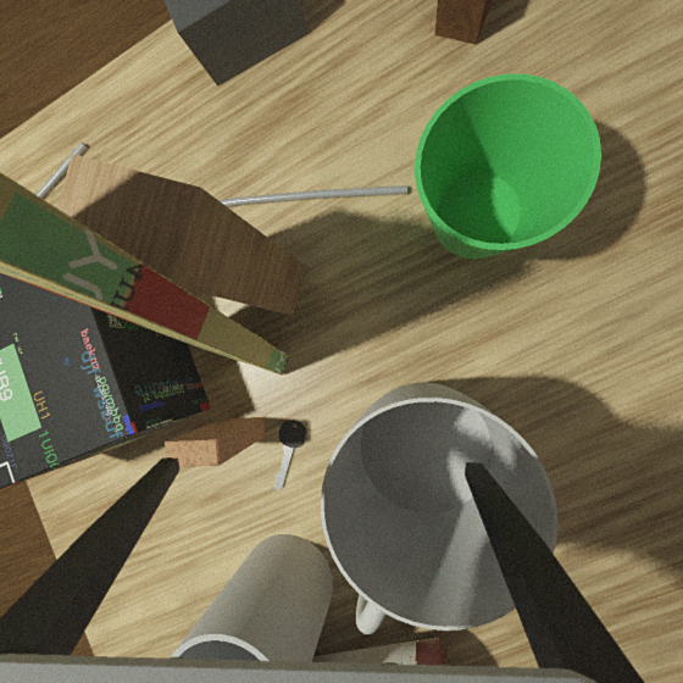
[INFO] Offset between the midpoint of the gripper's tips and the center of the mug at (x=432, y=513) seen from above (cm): 5.0 cm
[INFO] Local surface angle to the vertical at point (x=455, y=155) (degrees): 10 degrees
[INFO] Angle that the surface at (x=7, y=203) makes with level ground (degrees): 90 degrees
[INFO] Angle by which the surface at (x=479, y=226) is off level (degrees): 0 degrees
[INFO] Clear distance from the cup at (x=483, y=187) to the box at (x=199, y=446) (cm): 16.7 cm
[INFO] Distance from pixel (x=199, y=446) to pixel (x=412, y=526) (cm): 14.2 cm
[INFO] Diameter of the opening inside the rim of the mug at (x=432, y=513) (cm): 9.5 cm
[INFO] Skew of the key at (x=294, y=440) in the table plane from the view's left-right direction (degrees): 74 degrees
